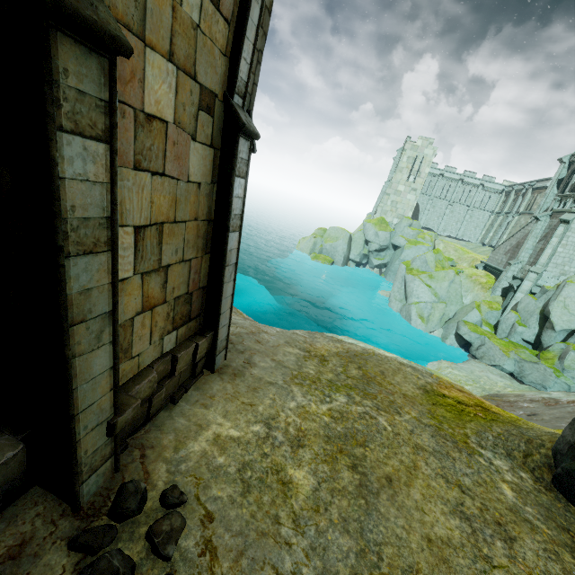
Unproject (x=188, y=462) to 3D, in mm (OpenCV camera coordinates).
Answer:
(-1766, 3108, 5113)

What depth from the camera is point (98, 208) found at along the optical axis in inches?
125

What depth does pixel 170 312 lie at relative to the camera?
5.64 metres

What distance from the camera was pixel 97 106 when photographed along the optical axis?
2906 mm

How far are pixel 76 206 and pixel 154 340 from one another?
3040 mm

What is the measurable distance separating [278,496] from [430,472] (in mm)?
3677

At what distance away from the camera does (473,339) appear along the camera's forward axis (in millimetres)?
23750

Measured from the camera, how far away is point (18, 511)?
3715 millimetres

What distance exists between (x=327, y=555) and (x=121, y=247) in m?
5.64

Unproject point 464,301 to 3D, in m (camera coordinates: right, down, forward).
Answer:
(17.88, 1.41, 29.12)

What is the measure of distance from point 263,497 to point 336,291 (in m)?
35.2

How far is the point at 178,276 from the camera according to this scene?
5.60 metres

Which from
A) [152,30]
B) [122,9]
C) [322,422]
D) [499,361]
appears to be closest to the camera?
[122,9]

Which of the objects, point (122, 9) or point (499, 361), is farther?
point (499, 361)

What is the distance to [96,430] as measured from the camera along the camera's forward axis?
3.96 metres

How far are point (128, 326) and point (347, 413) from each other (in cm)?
565

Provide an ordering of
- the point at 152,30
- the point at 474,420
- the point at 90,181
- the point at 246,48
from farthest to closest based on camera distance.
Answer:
the point at 474,420 > the point at 246,48 > the point at 152,30 > the point at 90,181

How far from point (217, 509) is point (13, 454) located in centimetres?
287

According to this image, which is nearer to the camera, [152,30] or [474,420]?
[152,30]

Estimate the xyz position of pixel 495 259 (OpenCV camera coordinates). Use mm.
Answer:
(24122, -3282, 33344)

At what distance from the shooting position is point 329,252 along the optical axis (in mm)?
46219

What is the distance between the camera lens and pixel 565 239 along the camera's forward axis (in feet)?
77.7

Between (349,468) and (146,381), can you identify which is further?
(349,468)
